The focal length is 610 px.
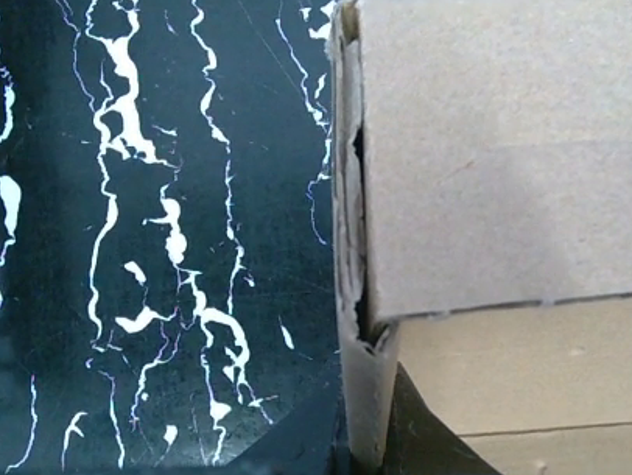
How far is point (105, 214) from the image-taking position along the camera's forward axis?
268 millimetres

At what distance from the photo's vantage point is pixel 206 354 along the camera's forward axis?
0.248 m

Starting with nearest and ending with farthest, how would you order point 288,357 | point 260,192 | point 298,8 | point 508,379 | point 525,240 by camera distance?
point 525,240 < point 508,379 < point 288,357 < point 260,192 < point 298,8

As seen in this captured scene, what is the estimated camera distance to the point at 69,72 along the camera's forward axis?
28.8cm

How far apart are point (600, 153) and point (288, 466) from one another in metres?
0.057

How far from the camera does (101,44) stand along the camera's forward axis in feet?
0.953

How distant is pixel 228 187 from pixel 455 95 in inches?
7.59

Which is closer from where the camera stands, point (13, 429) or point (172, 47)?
point (13, 429)

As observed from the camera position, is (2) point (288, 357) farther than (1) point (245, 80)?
No

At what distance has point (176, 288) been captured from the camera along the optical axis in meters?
0.256

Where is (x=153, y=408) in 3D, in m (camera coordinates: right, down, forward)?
(-0.064, 0.068, 0.244)

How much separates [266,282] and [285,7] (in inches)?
5.01

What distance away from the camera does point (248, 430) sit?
23.8 centimetres

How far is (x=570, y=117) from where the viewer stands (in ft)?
0.252

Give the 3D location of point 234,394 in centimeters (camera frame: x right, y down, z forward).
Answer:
(-3.2, 6.3, 24.2)

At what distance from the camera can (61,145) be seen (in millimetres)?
279

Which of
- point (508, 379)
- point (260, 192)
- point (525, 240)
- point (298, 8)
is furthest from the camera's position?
point (298, 8)

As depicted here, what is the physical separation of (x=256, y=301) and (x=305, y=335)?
0.025 meters

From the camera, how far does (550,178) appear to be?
7.1cm

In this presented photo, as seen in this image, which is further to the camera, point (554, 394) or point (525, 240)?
point (554, 394)

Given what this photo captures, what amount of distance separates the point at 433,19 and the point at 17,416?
9.14 inches

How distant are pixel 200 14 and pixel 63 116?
7.5cm

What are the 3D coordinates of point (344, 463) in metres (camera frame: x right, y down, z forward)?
(0.004, 0.033, 0.085)
